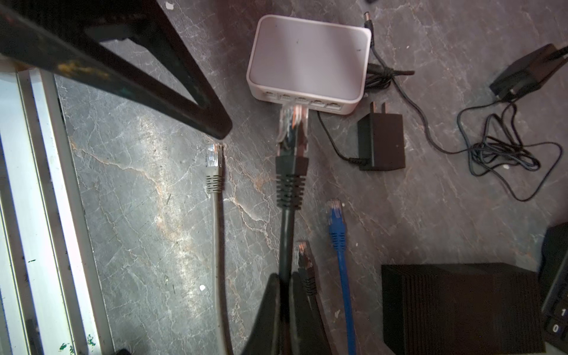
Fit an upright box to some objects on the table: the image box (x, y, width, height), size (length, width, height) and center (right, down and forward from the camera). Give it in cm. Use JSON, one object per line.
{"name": "black power adapter", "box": [357, 102, 48, 69], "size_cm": [5.8, 3.8, 2.6], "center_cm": [9.2, -3.4, 19.8]}

